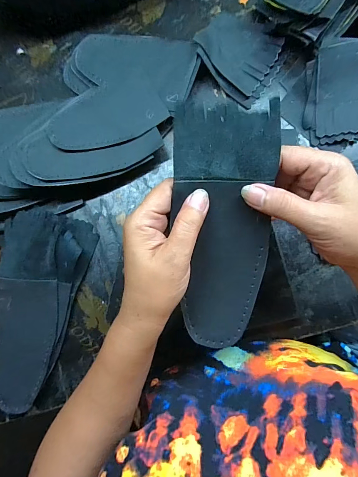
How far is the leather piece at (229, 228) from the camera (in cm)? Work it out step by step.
Endpoints: (228, 104), (218, 349)
Actual span ≈ 21.3 cm
Span in the image = √((228 - 218)² + (349 - 104)²) = 245 px
Focal length ≈ 290 px
Depth = focal length × actual span / span in the image = 290 × 21.3 / 245 = 25.2 cm
